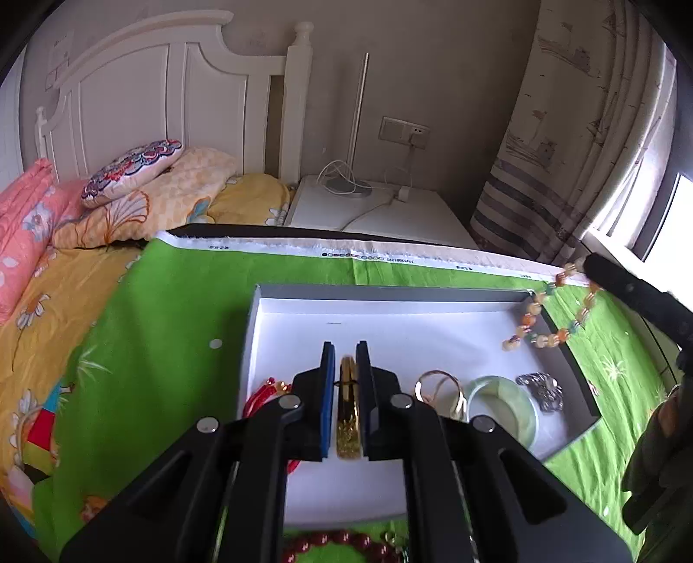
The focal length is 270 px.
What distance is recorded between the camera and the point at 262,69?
23.83 inches

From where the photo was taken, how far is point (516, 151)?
573mm

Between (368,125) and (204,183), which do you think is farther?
(368,125)

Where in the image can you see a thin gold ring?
[439,385]

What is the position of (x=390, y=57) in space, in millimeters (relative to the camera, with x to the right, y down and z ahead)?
(145, -732, 617)

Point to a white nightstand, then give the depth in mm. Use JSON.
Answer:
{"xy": [381, 215], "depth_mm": 707}

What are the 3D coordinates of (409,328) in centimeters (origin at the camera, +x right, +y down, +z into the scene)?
(5.5, 3.8, 22.5)

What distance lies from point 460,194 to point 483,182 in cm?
11.6

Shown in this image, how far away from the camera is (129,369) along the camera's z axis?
0.150 meters

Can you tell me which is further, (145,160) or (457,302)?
(145,160)

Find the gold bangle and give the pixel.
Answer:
[348, 415]

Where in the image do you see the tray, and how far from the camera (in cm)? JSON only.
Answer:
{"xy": [390, 321], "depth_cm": 22.7}

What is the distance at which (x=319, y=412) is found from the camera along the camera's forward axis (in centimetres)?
7.8

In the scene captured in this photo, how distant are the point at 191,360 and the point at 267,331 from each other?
0.066m

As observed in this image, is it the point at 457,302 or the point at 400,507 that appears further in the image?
the point at 457,302

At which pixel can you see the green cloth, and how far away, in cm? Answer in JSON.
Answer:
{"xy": [173, 312], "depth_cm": 20.0}

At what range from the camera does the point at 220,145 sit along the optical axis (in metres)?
0.765

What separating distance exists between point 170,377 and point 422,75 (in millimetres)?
987

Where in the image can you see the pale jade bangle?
[505, 405]

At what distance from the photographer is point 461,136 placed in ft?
2.613

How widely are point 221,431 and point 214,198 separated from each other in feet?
2.480

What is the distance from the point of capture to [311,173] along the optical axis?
883 millimetres

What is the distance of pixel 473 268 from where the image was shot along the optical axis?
1.049 ft
